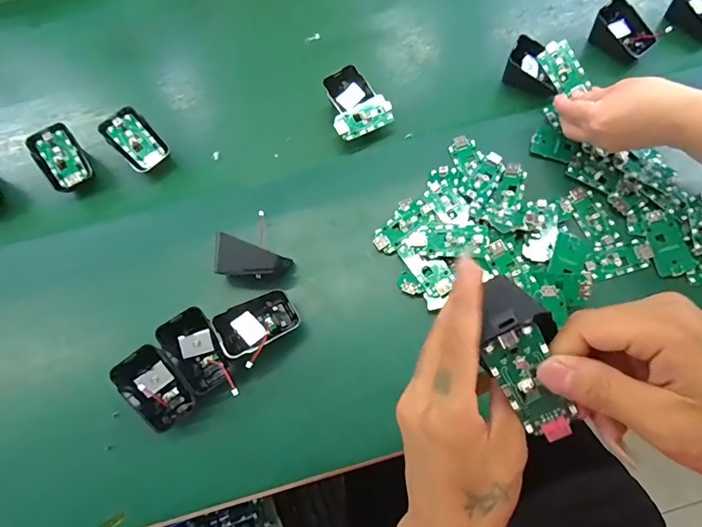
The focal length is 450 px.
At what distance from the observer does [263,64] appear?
1.891ft

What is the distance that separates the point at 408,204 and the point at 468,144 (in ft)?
0.318

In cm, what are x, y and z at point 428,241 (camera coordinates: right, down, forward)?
(7.4, -2.1, 41.8)

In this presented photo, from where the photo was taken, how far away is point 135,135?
502 mm

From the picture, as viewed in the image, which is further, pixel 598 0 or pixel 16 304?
pixel 598 0

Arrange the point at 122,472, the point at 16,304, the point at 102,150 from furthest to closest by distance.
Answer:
the point at 102,150 → the point at 16,304 → the point at 122,472

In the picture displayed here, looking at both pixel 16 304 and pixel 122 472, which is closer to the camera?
pixel 122 472

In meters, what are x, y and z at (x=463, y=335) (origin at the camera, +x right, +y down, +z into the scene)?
(0.056, 0.036, 0.219)

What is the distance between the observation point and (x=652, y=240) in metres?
0.415

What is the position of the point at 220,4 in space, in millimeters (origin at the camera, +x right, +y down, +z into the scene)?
(-176, -353, 628)

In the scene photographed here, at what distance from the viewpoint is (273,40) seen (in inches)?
23.79

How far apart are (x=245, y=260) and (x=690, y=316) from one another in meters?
0.338

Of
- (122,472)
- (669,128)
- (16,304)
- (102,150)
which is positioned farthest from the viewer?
(102,150)

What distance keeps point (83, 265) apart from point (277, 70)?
0.315m

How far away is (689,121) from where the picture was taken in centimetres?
35.2

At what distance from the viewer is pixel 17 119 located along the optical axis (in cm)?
57.1

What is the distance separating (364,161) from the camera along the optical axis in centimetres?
49.5

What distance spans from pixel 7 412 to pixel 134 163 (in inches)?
10.13

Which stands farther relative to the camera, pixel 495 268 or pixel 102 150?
pixel 102 150

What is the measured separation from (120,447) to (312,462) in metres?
0.167

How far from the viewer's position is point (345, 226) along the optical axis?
1.503 feet

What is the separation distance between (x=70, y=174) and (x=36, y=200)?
2.53 inches

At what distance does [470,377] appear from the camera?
0.705 ft
